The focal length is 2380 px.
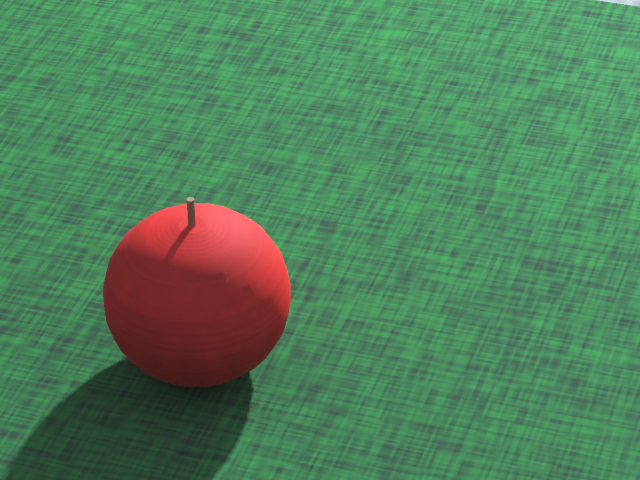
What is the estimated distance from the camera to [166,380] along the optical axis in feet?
2.54

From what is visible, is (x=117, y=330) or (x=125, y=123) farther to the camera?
(x=125, y=123)

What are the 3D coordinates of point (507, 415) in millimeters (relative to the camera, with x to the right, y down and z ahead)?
(61, 57, 774)

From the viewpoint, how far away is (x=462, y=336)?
2.652ft

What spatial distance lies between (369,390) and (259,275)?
0.06 meters

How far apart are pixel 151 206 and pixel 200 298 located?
0.13m

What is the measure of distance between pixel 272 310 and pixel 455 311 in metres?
0.08

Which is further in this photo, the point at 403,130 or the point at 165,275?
the point at 403,130

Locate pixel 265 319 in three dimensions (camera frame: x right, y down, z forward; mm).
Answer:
(-18, 26, 765)

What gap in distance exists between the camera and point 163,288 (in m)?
0.76

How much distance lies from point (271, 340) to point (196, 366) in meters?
0.03

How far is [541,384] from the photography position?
78.7 centimetres

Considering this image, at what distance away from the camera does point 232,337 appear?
759mm

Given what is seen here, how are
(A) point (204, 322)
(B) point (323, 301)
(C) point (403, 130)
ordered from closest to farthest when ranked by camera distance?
(A) point (204, 322) < (B) point (323, 301) < (C) point (403, 130)

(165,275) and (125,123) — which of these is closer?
(165,275)

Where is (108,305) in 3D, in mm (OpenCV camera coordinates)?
(-69, 21, 772)

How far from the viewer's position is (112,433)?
30.39 inches

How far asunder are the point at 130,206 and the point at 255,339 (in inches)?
5.05

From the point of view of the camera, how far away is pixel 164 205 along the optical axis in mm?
875

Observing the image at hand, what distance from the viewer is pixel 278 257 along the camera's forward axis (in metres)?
0.78

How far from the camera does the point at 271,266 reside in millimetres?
768

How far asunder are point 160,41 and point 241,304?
23.8 centimetres

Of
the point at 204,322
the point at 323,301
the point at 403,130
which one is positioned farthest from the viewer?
the point at 403,130
